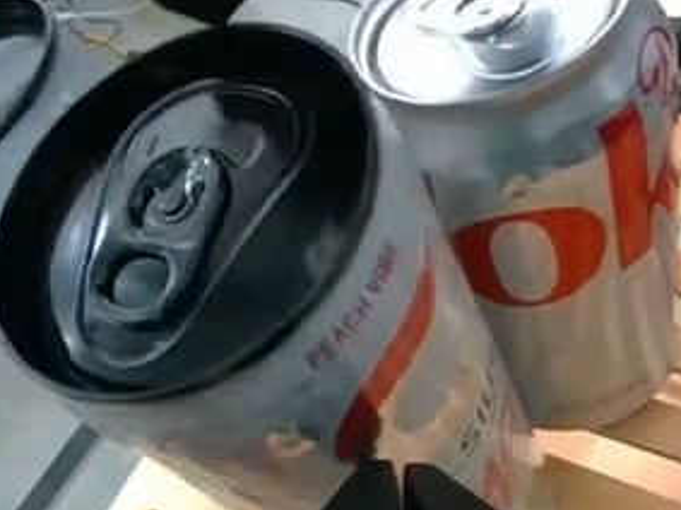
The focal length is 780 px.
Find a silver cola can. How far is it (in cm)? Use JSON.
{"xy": [237, 311], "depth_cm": 9.7}
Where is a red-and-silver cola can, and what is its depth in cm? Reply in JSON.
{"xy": [516, 49], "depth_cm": 13.7}
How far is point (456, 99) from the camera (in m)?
0.135
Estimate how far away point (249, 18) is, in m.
2.366
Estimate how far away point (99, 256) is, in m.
0.106
